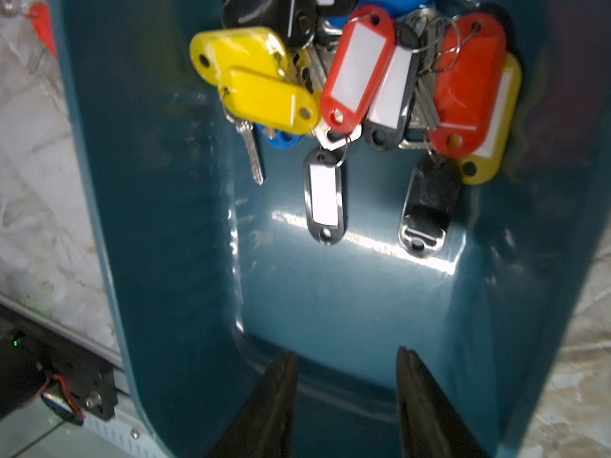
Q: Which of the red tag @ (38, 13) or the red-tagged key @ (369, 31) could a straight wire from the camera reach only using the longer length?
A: The red tag
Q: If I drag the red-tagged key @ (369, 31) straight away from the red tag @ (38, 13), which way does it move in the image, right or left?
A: Right
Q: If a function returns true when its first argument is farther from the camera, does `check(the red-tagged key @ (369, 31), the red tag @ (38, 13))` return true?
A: No
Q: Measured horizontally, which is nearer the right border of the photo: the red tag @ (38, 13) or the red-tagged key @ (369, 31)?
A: The red-tagged key
